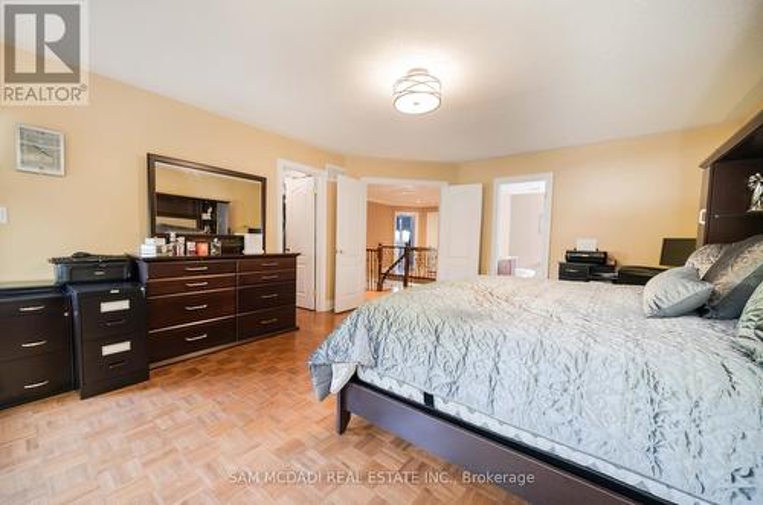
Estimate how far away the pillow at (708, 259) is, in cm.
178.4
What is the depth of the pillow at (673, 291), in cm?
130.6
